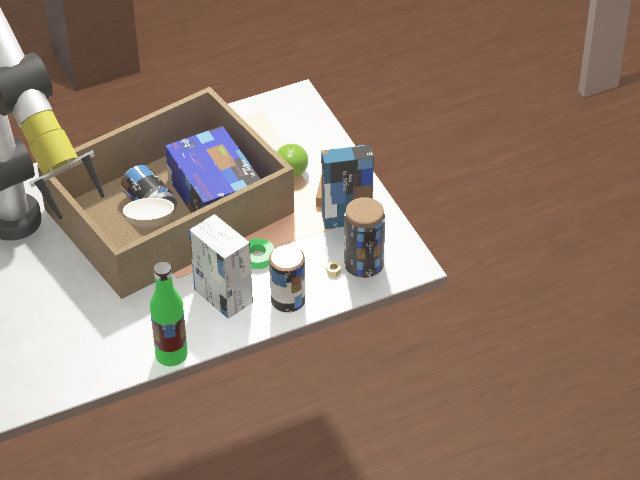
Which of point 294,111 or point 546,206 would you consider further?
point 546,206

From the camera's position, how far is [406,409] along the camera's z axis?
13.636 feet

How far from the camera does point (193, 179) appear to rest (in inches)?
133.53

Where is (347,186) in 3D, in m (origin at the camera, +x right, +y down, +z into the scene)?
(0.053, -0.103, 3.353)

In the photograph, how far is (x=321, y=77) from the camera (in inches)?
197.22

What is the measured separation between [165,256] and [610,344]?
4.705 feet

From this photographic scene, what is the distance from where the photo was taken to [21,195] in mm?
3374

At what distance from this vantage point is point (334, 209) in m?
3.392

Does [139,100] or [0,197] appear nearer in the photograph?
[0,197]

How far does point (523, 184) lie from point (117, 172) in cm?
151.7

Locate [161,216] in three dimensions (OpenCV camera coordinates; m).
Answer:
(-0.302, -0.045, 3.311)

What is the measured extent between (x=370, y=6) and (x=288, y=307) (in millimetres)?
2154

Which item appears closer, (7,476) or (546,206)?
(7,476)

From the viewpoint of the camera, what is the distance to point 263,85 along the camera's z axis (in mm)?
4987

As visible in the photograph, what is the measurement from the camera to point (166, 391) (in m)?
4.201

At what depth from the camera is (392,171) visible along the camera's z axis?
4.733 metres

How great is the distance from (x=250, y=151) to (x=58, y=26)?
63.07 inches
